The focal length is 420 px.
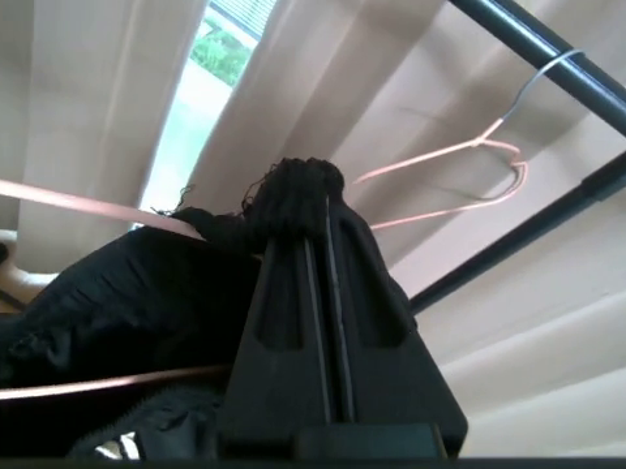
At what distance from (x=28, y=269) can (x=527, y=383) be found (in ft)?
3.976

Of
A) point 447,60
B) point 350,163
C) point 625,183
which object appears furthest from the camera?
point 350,163

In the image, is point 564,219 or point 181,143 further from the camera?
point 181,143

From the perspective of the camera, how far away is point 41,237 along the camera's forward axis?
1.044m

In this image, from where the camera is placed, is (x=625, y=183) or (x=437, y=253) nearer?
(x=625, y=183)

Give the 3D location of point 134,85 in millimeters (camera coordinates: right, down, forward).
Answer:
(-278, -233, 633)

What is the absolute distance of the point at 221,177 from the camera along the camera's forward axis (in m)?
0.744

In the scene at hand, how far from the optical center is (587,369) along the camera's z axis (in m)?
0.699

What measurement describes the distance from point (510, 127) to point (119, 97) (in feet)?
1.885

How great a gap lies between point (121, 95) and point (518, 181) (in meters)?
0.596

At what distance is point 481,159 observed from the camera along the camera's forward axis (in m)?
0.544

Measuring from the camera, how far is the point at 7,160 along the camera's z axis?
855mm

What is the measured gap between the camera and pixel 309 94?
57.0cm

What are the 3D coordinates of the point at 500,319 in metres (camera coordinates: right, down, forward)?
(0.301, 0.138, 0.703)

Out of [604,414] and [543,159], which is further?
[604,414]

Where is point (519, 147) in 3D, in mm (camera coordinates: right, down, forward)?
(243, -103, 515)

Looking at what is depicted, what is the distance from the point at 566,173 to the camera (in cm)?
50.6

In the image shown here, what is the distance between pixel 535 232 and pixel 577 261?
0.260 metres

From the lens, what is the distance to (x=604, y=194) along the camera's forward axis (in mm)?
345

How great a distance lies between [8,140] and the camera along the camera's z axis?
0.806 metres

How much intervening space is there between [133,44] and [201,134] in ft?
0.551

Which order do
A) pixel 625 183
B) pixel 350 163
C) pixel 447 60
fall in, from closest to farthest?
pixel 625 183
pixel 447 60
pixel 350 163

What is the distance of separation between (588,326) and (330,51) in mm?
543
